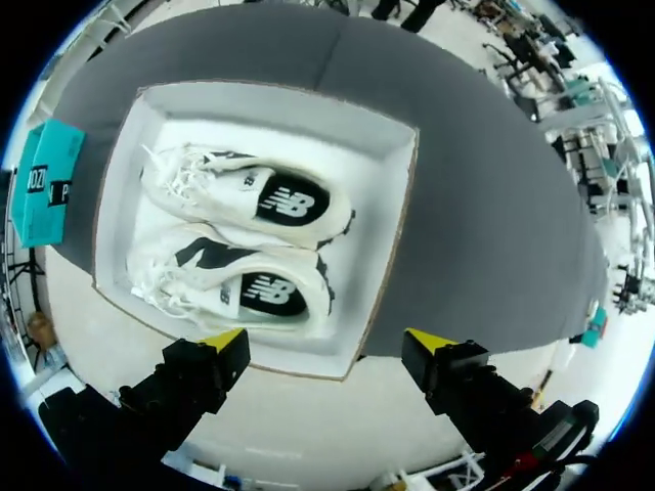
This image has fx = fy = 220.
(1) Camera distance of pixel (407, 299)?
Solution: 0.326 meters
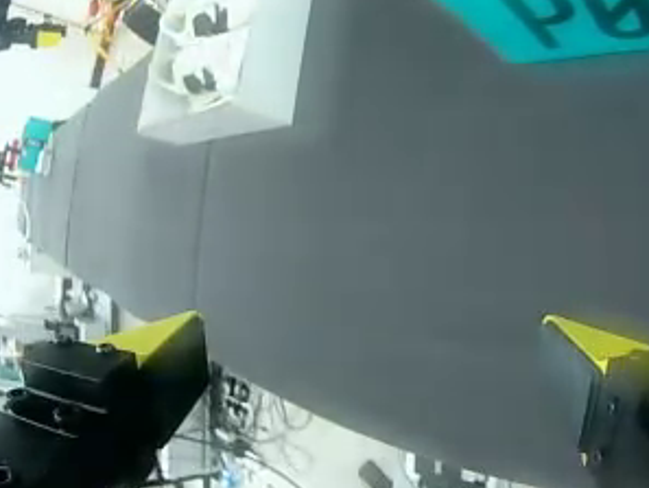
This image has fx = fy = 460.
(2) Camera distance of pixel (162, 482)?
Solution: 1.947 meters
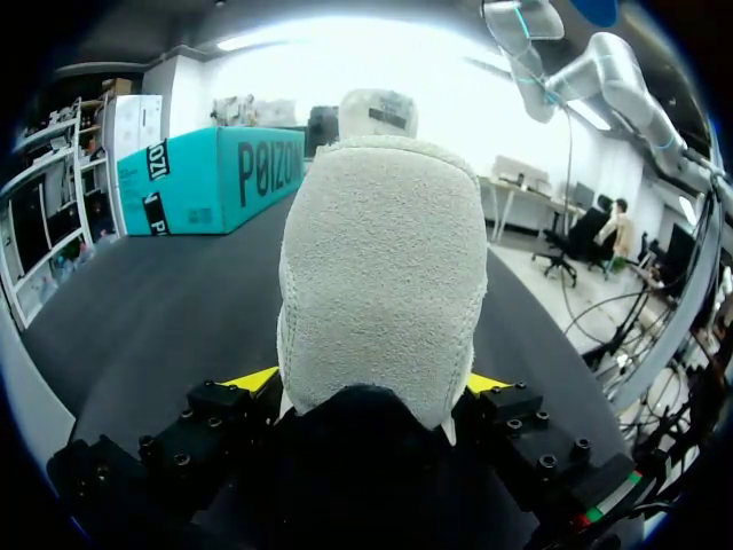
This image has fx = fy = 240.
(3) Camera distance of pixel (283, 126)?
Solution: 2.284 meters
